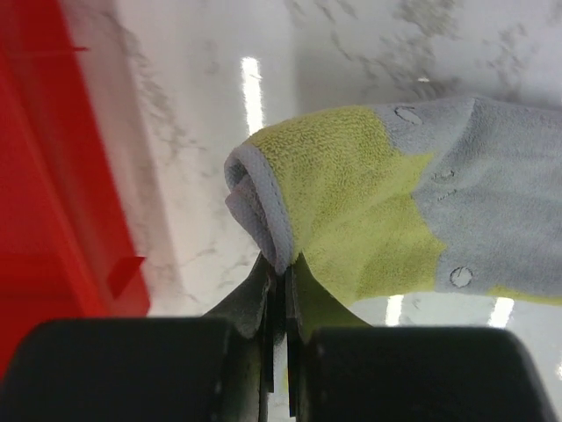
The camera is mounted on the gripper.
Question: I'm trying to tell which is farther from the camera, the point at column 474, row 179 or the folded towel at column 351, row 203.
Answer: The point at column 474, row 179

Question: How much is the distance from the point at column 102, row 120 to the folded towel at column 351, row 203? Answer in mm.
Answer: 172 millimetres

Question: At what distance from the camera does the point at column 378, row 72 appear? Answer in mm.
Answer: 195 millimetres

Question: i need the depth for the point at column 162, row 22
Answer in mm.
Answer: 191 millimetres

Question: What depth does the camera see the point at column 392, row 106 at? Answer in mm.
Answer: 155 millimetres

